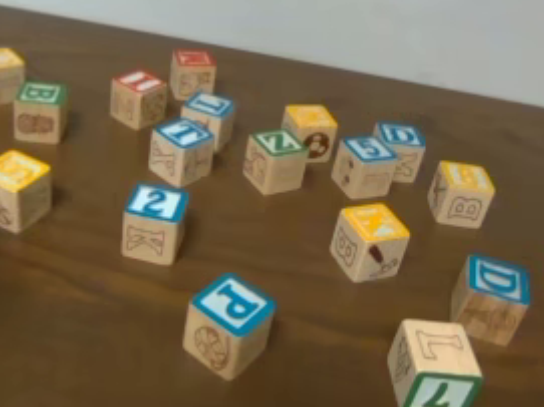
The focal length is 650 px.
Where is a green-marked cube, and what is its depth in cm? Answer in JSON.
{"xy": [434, 365], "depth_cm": 28.3}
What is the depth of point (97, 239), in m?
0.369
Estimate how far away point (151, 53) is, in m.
0.591
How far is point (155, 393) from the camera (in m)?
0.288
